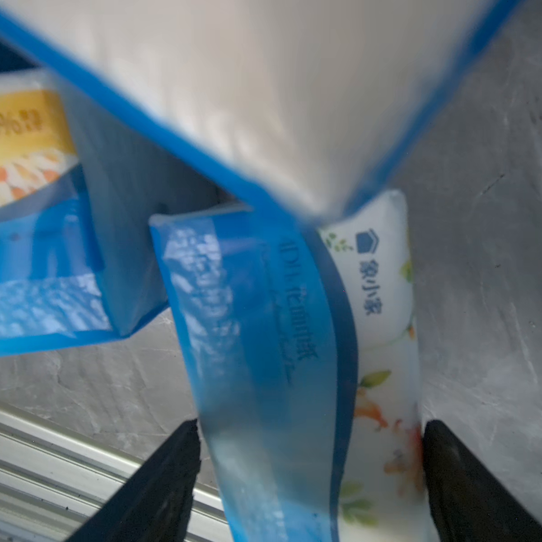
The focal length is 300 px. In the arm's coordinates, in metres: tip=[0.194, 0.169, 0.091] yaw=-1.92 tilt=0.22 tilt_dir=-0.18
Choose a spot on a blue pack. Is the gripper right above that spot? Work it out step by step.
Blue pack: pixel (27, 189)
Going straight down, the gripper lands at: (314, 438)
Error right in the picture ~ -0.068 m
Error up in the picture ~ 0.070 m
Picture right, in the arm's axes = (cos(yaw), sin(yaw)) = (cos(-1.92), sin(-1.92)) = (-0.342, -0.940)
Picture up, in the arm's axes = (-sin(yaw), cos(yaw)) = (0.940, -0.342)
Move = error right * picture right + error up * picture up = -0.068 * (-0.342, -0.940) + 0.070 * (0.940, -0.342) = (0.089, 0.040) m
Target = tip + move = (0.194, 0.169) + (0.089, 0.040) = (0.283, 0.209) m
Length of the move = sqrt(0.089**2 + 0.040**2) = 0.098 m
Lined up (within 0.02 m)? 0.098 >= 0.02, so no
